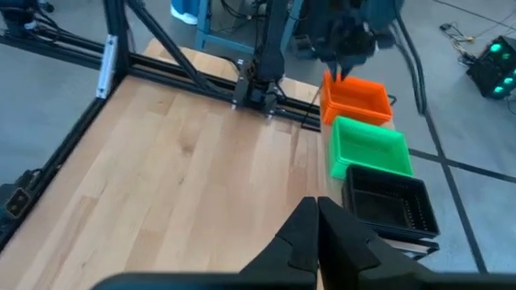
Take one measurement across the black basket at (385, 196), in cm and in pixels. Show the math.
Real size ≈ 17.1 cm
Opposite edges: (342, 194), (434, 215)
Apparent size = √((434 - 342)² + (215 - 194)²) = 94 px
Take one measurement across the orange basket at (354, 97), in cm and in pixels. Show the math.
Real size ≈ 16.3 cm
Opposite edges: (321, 97), (387, 97)
Apparent size = 387 - 321 = 66 px
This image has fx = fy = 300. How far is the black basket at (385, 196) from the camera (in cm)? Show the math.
Distance = focal length × real size / apparent size = 300 × 17.1 / 94 = 54.6 cm
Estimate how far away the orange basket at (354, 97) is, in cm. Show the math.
Distance = focal length × real size / apparent size = 300 × 16.3 / 66 = 74.1 cm
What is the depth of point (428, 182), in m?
2.10
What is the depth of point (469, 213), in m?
2.02
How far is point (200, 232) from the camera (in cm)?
60.1
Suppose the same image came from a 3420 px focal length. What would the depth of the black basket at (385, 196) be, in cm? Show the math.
Distance = focal length × real size / apparent size = 3420 × 17.1 / 94 = 622.1 cm
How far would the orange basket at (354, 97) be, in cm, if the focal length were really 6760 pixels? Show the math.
Distance = focal length × real size / apparent size = 6760 × 16.3 / 66 = 1669.5 cm
